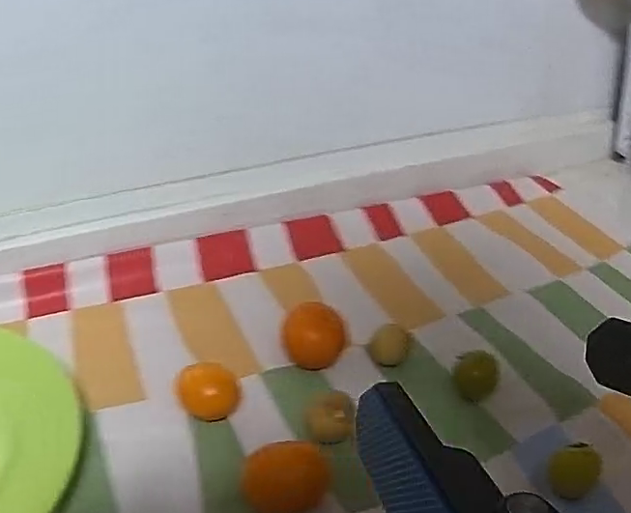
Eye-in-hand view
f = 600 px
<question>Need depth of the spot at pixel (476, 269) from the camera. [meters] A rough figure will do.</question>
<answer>About 0.46 m.</answer>
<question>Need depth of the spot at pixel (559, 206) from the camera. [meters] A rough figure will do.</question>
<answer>About 0.55 m.</answer>
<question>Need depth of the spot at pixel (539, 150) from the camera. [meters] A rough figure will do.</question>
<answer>About 0.60 m.</answer>
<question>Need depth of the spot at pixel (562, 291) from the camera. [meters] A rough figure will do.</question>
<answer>About 0.44 m.</answer>
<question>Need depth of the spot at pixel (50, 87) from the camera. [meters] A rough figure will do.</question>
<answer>About 0.37 m.</answer>
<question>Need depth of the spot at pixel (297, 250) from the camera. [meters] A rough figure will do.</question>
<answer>About 0.47 m.</answer>
